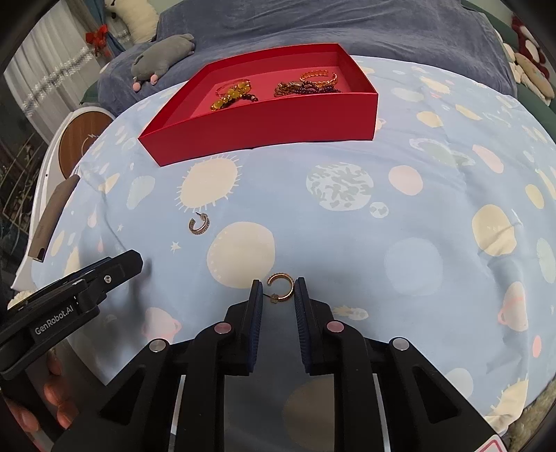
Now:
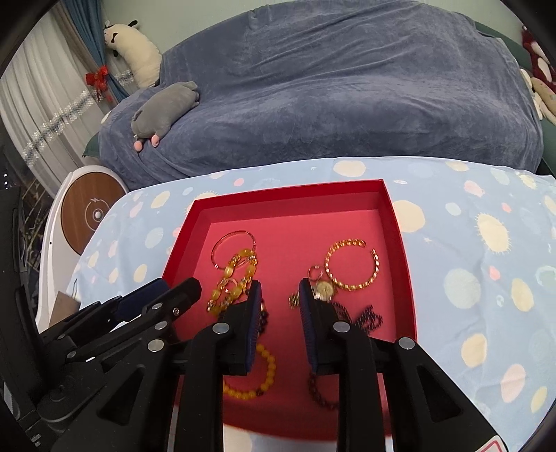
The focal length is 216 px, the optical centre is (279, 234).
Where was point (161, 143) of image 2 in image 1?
[160, 81]
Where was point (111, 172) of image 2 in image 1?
[108, 113]
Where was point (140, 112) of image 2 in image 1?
[141, 57]
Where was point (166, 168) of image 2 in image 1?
hidden
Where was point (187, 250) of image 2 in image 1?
[198, 87]
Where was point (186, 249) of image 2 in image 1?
[198, 86]
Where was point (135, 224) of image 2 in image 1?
[144, 110]
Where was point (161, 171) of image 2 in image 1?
hidden
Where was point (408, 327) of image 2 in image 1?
[356, 75]
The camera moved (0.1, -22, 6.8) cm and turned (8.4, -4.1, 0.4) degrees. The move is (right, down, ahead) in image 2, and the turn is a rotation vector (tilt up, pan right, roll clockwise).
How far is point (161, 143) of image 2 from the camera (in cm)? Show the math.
Same point in image 1: (160, 81)
Lens distortion: too large to triangulate
Depth by eye ≈ 83.1 cm
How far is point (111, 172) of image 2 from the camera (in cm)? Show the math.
Same point in image 1: (108, 113)
Lens distortion: too large to triangulate
Depth by eye ≈ 86.4 cm
